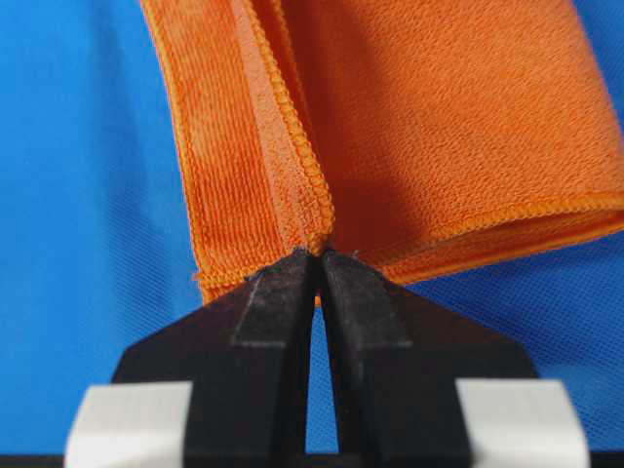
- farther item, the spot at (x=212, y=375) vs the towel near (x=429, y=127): The towel near (x=429, y=127)
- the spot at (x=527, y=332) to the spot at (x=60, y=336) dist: 157 mm
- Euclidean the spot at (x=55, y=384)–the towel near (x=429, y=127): 153 mm
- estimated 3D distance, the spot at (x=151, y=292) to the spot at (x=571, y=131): 142 mm
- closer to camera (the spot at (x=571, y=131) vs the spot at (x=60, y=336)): The spot at (x=571, y=131)
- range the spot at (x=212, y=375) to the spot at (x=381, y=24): 137 mm
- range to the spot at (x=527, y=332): 192 mm
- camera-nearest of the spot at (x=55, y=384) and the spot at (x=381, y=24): The spot at (x=381, y=24)
